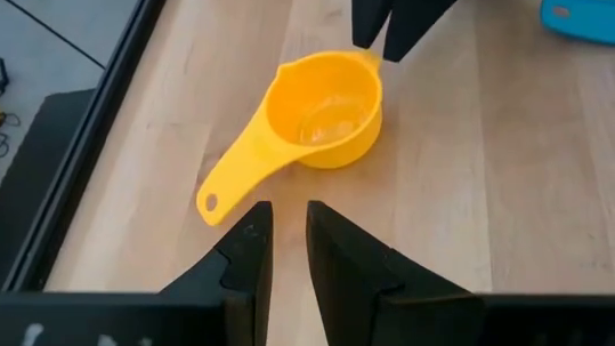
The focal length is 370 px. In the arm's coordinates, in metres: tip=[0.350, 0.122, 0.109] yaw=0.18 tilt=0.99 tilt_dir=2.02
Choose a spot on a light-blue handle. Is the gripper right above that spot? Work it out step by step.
Light-blue handle: pixel (577, 15)
Going straight down, the gripper lands at: (353, 305)
Error right in the picture: about 0.153 m
Error up in the picture: about 0.144 m
Picture right, in the arm's axes = (cos(yaw), sin(yaw)) = (cos(0.18), sin(0.18)) = (0.984, 0.179)
Picture up, in the arm's axes = (-sin(yaw), cos(yaw)) = (-0.179, 0.984)
Move = error right * picture right + error up * picture up = 0.153 * (0.984, 0.179) + 0.144 * (-0.179, 0.984) = (0.125, 0.169) m
Target = tip + move = (0.350, 0.122) + (0.125, 0.169) = (0.475, 0.291) m
Distance to move = sqrt(0.125^2 + 0.169^2) = 0.210 m
Lined up (within 0.02 m)? 0.210 >= 0.02, so no
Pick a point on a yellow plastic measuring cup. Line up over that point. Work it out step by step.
Yellow plastic measuring cup: pixel (314, 126)
Going straight down, the gripper lands at: (353, 305)
Error right in the picture: about -0.009 m
Error up in the picture: about 0.116 m
Picture right, in the arm's axes = (cos(yaw), sin(yaw)) = (cos(0.18), sin(0.18)) = (0.984, 0.179)
Picture up, in the arm's axes = (-sin(yaw), cos(yaw)) = (-0.179, 0.984)
Move = error right * picture right + error up * picture up = -0.009 * (0.984, 0.179) + 0.116 * (-0.179, 0.984) = (-0.030, 0.113) m
Target = tip + move = (0.350, 0.122) + (-0.030, 0.113) = (0.320, 0.235) m
Distance to move = sqrt((-0.030)^2 + 0.113^2) = 0.117 m
Lined up to begin with (within 0.02 m)? 0.117 >= 0.02, so no
